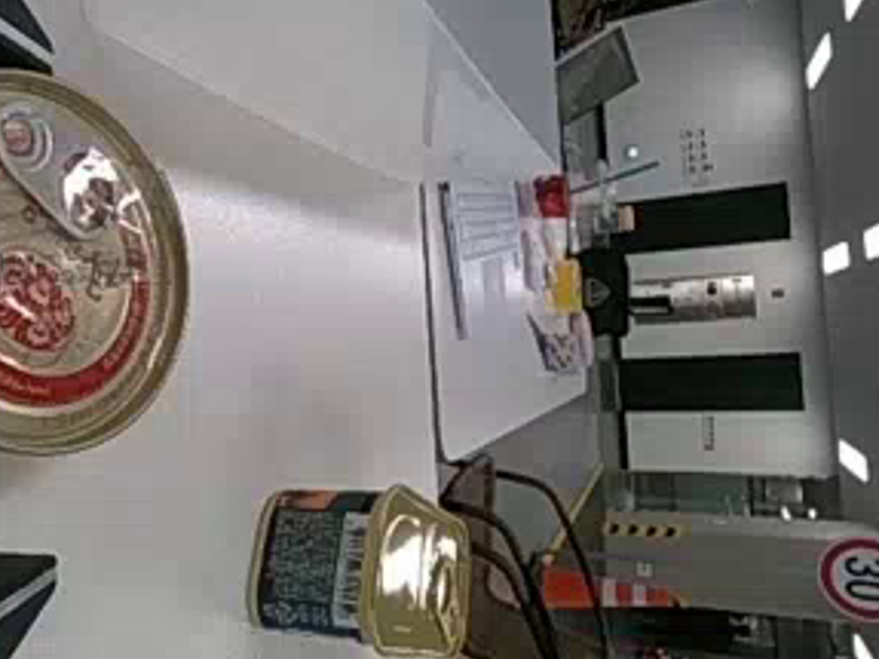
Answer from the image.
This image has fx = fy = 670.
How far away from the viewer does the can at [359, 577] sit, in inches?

8.6 in

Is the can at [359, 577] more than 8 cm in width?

No

